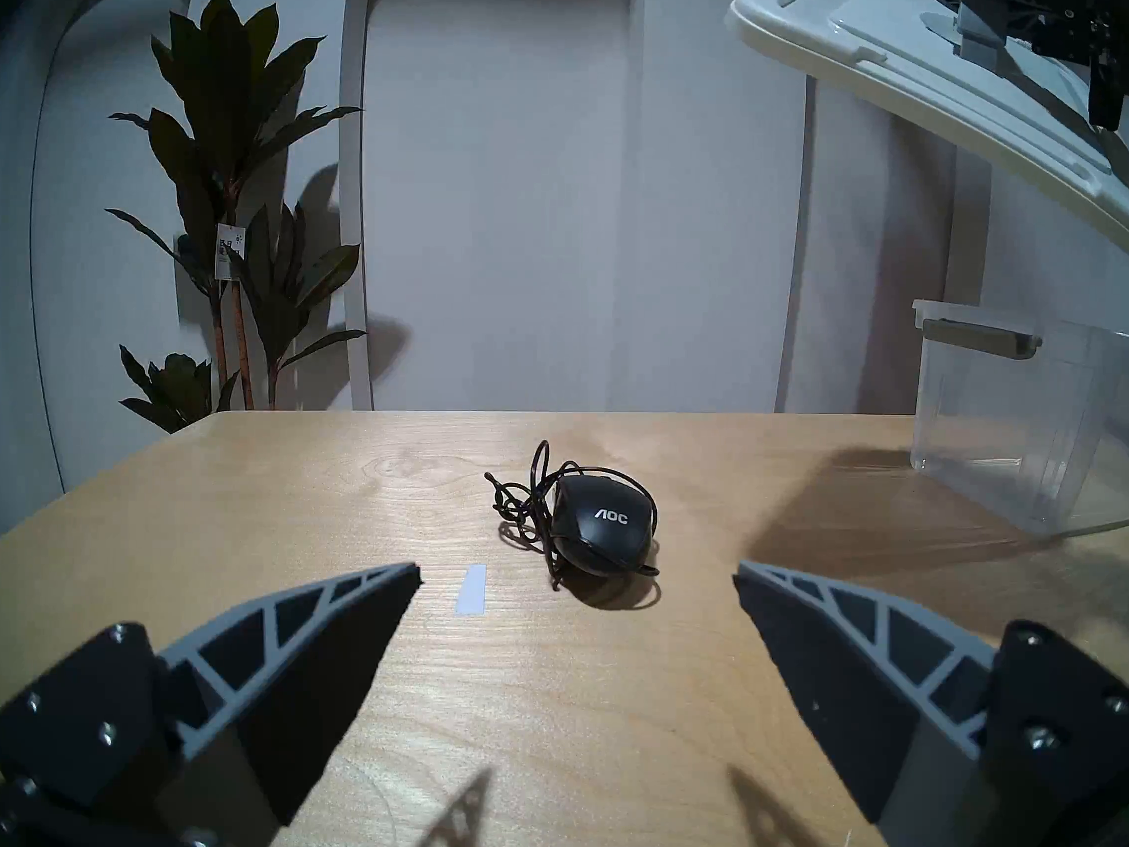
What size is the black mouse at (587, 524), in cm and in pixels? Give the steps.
Actual size ≈ 5.4 cm
Opposite edges: (550, 525), (653, 524)
Size in the image = √((653 - 550)² + (525 - 524)²) = 103 px
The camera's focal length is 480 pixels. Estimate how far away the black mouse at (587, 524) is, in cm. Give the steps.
Distance from the camera = focal length × actual size / size in the image = 480 × 5.4 / 103 = 25.2 cm
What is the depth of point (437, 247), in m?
1.43
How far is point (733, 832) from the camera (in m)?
0.13
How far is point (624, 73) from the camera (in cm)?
134.3
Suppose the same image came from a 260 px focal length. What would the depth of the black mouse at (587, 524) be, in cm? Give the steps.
Distance from the camera = focal length × actual size / size in the image = 260 × 5.4 / 103 = 13.6 cm
